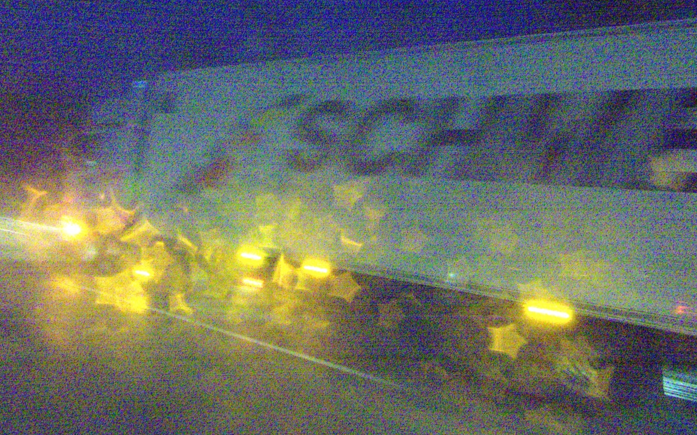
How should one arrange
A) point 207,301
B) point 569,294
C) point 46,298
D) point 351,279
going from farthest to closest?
point 207,301
point 46,298
point 351,279
point 569,294

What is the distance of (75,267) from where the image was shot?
9.83m

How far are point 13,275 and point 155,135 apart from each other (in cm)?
354

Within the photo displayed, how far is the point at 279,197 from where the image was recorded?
275 inches

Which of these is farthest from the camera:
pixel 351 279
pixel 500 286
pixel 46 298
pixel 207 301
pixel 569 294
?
pixel 207 301

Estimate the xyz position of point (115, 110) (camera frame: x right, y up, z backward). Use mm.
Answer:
(-4793, 2122, -9405)

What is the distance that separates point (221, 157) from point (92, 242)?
387cm

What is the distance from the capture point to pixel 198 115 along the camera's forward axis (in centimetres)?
810

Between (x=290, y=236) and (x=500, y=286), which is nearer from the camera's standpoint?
(x=500, y=286)

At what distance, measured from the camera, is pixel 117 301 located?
7432 millimetres

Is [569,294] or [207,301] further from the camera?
[207,301]

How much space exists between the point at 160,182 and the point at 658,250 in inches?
314

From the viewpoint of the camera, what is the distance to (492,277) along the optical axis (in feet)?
17.5

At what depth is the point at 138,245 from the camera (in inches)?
341

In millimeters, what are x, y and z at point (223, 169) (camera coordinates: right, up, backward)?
(-2087, 776, -7640)

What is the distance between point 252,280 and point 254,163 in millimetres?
1840

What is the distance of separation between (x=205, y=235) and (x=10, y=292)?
2.95 m

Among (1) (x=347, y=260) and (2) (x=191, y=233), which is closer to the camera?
(1) (x=347, y=260)

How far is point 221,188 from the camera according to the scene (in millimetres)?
7619

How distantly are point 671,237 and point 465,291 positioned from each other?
210 cm

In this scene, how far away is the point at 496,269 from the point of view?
531 centimetres

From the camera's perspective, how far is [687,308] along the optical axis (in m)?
4.40

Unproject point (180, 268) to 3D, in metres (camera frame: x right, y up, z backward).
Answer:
(-2.96, -0.86, -7.96)
